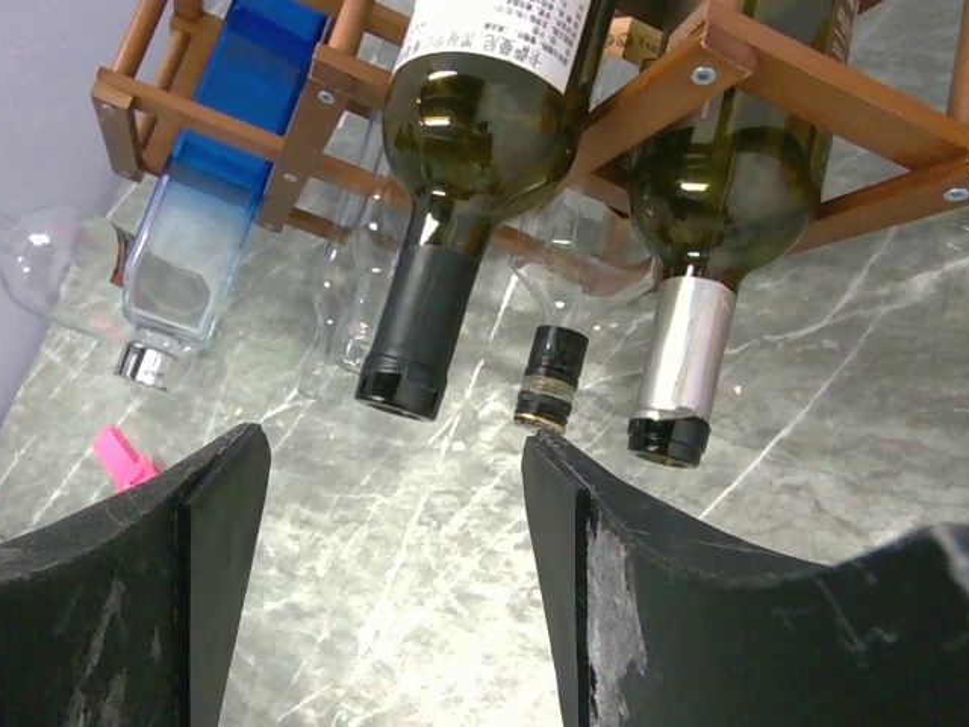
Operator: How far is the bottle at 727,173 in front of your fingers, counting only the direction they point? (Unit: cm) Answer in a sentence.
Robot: Depth-wise, along the approach, the bottle at 727,173 lies in front of the fingers by 13.2 centimetres.
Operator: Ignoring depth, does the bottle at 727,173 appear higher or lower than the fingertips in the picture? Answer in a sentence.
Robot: In the picture, the bottle at 727,173 appears higher than the fingertips.
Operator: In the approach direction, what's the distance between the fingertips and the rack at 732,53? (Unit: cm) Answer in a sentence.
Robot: For the fingertips to be even with the rack at 732,53, the arm must advance 11.8 centimetres.
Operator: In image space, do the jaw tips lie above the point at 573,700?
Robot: Yes.
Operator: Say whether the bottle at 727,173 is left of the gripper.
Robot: No
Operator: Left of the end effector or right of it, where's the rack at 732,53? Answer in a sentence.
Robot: Aligning the TCP with the rack at 732,53 requires a shift to the right.
